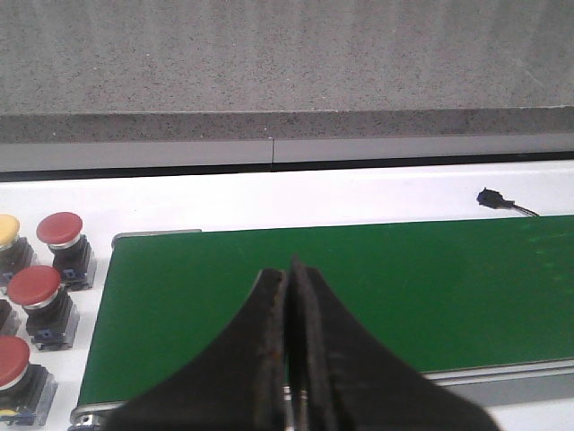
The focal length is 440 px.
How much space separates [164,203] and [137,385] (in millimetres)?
265

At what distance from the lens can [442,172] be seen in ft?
2.004

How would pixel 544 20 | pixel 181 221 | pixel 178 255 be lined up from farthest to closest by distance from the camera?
1. pixel 544 20
2. pixel 181 221
3. pixel 178 255

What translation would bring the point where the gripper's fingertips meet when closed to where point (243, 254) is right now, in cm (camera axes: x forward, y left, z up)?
(28.0, 3.9, -1.8)

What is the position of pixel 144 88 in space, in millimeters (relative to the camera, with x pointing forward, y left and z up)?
(550, 177, 135)

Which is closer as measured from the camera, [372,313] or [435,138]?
[372,313]

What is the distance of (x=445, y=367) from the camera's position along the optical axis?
32.7cm

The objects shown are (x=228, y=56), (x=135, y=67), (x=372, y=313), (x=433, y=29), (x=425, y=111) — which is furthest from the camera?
(x=433, y=29)

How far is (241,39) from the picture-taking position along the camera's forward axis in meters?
0.673

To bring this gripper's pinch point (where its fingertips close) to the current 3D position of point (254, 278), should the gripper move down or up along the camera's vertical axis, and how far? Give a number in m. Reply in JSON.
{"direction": "down", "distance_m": 0.036}

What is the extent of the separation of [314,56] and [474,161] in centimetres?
27.4

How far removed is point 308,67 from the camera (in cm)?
61.7

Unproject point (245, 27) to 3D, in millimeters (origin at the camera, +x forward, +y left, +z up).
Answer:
(708, 67, 271)

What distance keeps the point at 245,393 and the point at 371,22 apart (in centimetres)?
77.0

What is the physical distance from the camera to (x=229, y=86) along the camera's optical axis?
1.854 ft

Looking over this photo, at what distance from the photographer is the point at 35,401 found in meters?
0.337

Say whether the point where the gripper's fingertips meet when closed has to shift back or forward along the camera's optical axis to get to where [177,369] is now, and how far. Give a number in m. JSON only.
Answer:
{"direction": "forward", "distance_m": 0.200}

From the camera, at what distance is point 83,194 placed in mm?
541

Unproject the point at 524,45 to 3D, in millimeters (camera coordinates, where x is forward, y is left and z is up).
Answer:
(701, -371, 238)

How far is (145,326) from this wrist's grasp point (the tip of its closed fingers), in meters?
0.257

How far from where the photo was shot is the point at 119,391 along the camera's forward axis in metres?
0.304

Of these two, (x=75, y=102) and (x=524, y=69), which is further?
(x=524, y=69)

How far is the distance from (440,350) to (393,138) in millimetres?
317

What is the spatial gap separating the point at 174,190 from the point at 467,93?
0.398 metres

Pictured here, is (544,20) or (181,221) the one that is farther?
(544,20)

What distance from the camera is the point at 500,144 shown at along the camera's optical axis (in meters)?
0.614

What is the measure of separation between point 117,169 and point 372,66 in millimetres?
373
